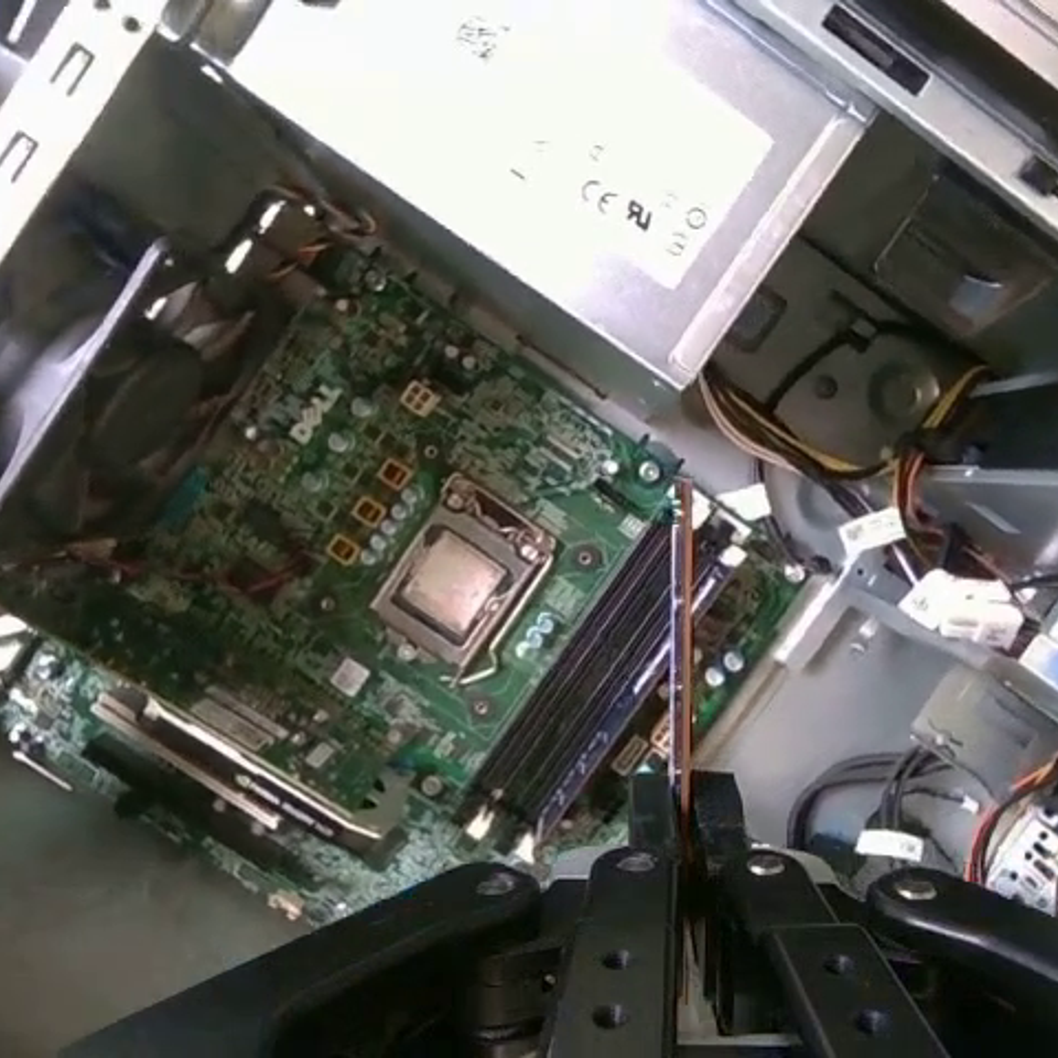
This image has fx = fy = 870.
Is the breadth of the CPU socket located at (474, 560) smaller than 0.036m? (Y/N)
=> N
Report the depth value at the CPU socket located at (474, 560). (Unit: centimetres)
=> 34.9
